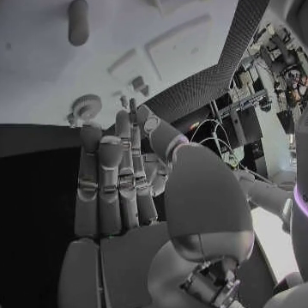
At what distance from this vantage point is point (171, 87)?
1.044ft

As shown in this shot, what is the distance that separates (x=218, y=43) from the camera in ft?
0.58

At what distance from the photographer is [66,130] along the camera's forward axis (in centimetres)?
25.4

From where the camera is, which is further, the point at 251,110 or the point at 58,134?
the point at 251,110

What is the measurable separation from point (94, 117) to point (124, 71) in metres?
0.14

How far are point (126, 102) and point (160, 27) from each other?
0.434 ft

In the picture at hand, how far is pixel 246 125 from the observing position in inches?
40.49

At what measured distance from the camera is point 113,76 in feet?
0.58

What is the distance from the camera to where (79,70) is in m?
0.13

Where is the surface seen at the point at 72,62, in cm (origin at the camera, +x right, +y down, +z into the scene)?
(-10.6, -9.5, 11.0)

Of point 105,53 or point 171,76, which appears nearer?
point 105,53

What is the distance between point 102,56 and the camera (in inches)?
5.12

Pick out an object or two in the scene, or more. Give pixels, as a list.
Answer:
- dark peg (79, 21)
- board (25, 54)

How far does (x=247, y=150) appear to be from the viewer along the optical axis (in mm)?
2745

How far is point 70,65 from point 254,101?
5.295ft

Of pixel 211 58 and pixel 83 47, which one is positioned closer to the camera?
pixel 83 47

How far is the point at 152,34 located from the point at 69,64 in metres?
0.12

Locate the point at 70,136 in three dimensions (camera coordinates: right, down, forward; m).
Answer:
(-0.253, -0.042, 0.293)
